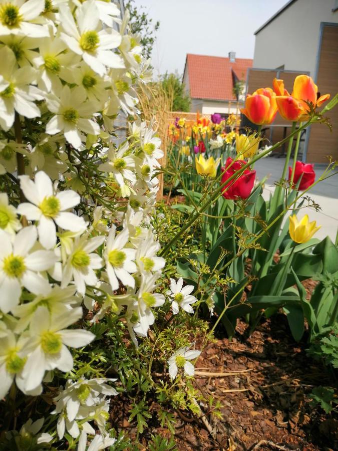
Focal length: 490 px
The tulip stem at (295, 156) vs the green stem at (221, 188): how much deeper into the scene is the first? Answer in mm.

329 mm

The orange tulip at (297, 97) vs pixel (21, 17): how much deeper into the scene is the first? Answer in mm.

388 mm

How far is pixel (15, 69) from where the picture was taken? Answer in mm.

513 mm

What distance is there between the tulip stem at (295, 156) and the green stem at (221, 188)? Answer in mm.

388 mm

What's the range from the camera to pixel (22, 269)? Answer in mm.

477 mm

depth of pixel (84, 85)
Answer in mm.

538 mm

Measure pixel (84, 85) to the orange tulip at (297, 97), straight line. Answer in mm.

485 mm

